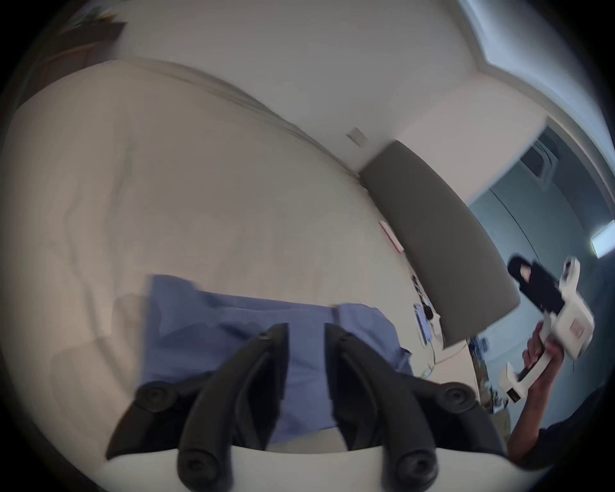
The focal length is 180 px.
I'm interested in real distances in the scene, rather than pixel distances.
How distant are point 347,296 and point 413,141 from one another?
1.524 metres

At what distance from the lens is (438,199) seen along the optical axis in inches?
36.97

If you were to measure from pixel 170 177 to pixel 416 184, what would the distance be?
1.333m

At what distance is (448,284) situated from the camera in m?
0.797

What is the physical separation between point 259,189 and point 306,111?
1.062 metres

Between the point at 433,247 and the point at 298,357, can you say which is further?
the point at 433,247

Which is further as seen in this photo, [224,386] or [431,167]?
[431,167]

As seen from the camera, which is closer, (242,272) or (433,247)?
(242,272)

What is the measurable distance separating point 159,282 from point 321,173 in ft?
2.497

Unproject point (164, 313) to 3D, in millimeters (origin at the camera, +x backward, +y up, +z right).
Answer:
(-134, -65, -140)

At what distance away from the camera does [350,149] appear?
4.459 ft

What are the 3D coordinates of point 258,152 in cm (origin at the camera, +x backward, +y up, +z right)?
(-47.3, 27.5, -14.3)

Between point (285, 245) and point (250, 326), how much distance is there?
17.4 centimetres

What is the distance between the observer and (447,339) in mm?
711

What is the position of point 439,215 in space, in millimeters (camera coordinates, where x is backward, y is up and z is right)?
(-918, 194, 806)

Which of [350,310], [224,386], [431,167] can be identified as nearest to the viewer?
[224,386]

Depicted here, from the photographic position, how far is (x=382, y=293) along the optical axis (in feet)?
1.612

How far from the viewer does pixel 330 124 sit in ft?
3.778

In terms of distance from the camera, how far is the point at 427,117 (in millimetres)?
1094

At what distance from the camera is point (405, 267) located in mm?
860

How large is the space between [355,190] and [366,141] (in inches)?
24.64

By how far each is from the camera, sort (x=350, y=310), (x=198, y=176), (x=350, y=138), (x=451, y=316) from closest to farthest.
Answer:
(x=198, y=176)
(x=350, y=310)
(x=451, y=316)
(x=350, y=138)

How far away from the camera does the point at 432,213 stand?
95.7cm
